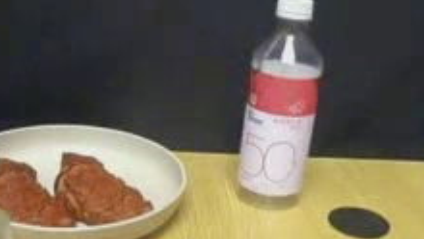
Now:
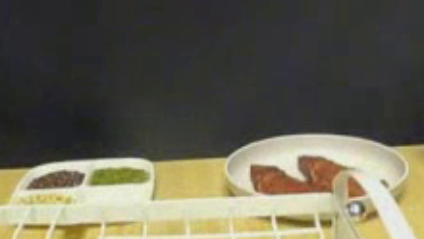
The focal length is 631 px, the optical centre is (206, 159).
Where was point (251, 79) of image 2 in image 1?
[34, 53]
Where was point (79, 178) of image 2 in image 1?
out of view
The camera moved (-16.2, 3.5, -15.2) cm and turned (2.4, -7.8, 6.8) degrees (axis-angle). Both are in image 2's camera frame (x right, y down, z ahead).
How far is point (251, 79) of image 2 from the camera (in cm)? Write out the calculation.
Same point in image 1: (34, 53)
Lens distortion: too large to triangulate
Depth ≈ 81.3 cm
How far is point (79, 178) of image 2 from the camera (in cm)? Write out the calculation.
Same point in image 1: out of view, so can't triangulate
Depth ≈ 71.3 cm
